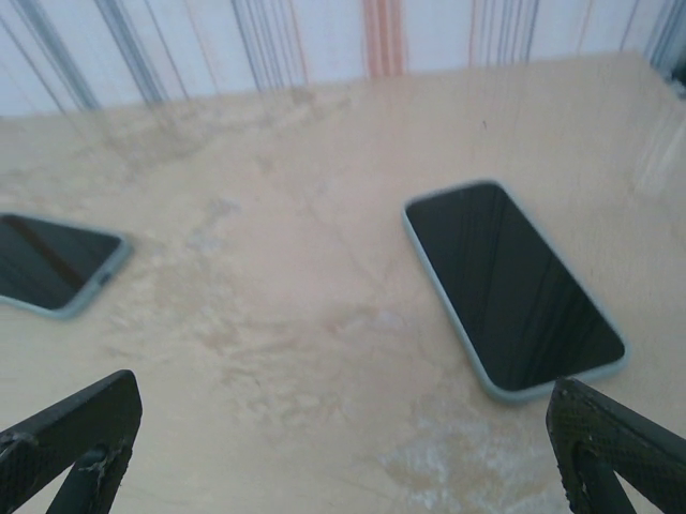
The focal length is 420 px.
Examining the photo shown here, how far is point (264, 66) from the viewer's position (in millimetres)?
450

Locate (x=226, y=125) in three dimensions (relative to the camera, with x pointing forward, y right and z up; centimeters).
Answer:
(42.4, -11.5, 13.0)

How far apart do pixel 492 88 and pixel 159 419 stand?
38.5 centimetres

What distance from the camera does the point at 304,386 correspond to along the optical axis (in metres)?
0.228

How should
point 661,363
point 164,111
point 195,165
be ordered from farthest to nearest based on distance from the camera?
point 164,111 → point 195,165 → point 661,363

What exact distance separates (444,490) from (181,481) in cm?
12.5

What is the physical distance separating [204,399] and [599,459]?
0.665 ft

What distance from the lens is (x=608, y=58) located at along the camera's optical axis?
40.1 cm

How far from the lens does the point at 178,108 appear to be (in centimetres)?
46.5

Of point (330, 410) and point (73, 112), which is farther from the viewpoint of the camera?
point (73, 112)

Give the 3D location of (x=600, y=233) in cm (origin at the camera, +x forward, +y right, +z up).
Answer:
(26.5, 16.5, 1.3)

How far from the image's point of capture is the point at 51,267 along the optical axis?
1.015ft

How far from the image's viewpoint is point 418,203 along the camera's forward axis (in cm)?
29.5

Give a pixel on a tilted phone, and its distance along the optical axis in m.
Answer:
[512,289], 0.237 m

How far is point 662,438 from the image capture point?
64mm

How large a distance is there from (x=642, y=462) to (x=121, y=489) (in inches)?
8.88

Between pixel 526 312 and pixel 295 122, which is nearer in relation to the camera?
pixel 526 312

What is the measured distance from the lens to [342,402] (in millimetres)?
219
